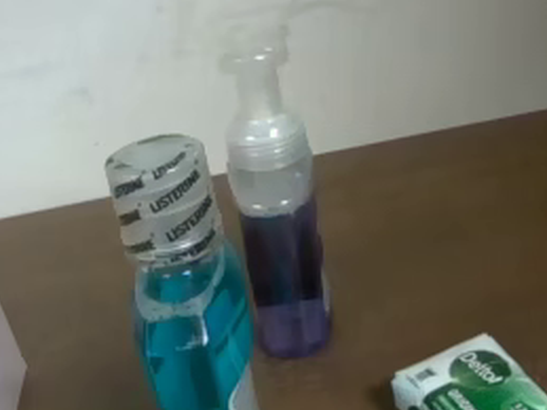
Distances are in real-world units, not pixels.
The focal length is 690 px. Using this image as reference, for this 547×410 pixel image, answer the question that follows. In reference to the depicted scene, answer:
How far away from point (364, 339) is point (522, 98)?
13.37 inches

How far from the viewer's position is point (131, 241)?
0.208 m

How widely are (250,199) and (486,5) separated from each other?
34.7cm

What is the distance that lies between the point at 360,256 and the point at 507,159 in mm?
179

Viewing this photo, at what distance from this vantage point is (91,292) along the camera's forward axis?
0.483 m

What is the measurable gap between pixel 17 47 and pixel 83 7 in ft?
0.214

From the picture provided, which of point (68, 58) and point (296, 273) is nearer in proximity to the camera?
point (296, 273)

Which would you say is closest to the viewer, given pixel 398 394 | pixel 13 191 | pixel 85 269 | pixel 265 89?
pixel 398 394

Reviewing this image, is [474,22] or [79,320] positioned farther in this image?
[474,22]

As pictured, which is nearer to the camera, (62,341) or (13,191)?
(62,341)

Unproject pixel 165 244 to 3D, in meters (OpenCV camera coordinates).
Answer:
(-0.033, 0.012, 0.206)

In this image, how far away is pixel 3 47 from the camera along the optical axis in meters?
0.562

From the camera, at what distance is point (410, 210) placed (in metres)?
0.517

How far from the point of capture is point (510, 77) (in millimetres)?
617

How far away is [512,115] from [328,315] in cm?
33.9

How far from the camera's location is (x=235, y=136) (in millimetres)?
342

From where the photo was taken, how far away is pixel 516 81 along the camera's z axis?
0.620 metres

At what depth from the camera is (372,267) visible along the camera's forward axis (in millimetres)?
454

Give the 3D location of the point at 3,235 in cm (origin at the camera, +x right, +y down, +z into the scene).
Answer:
(-23.5, 2.7, 58.8)

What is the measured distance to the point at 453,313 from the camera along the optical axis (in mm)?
399

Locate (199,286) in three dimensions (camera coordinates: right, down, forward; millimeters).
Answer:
(-23, 26, 213)

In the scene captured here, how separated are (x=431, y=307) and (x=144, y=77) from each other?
1.046 ft

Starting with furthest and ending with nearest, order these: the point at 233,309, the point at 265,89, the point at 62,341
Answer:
the point at 62,341 → the point at 265,89 → the point at 233,309
